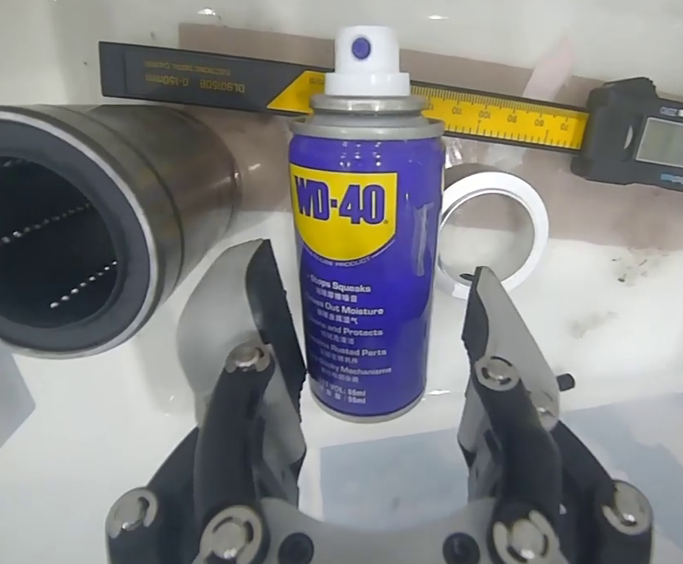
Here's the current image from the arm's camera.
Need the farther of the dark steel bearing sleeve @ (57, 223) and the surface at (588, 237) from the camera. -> surface at (588, 237)
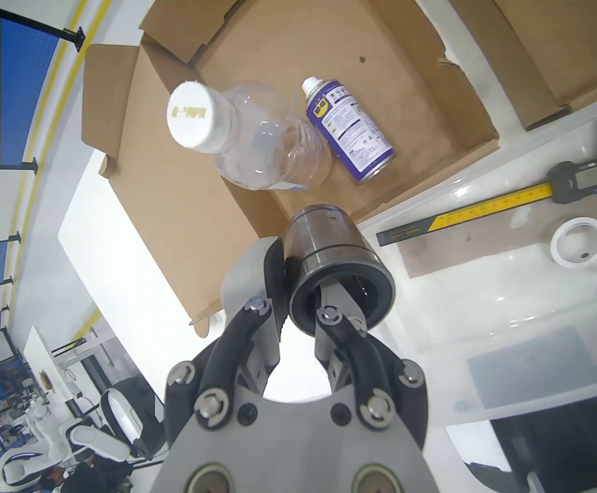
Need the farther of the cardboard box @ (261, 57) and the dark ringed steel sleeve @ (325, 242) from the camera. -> cardboard box
